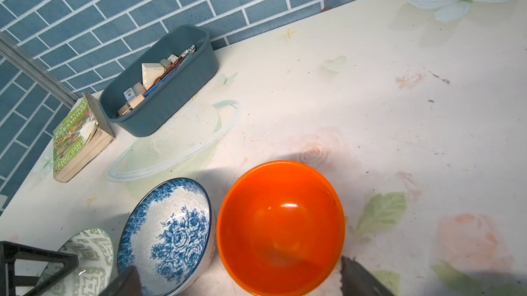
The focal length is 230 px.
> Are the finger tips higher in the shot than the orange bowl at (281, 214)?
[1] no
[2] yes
1
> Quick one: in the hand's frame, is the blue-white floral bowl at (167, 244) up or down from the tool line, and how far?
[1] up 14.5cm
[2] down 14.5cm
2
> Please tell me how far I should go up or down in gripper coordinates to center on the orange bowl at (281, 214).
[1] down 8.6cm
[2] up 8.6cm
1
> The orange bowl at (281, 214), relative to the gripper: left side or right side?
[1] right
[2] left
1
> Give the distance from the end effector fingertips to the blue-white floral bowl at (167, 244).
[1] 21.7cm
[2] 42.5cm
1
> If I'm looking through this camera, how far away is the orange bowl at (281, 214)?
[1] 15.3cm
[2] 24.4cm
2
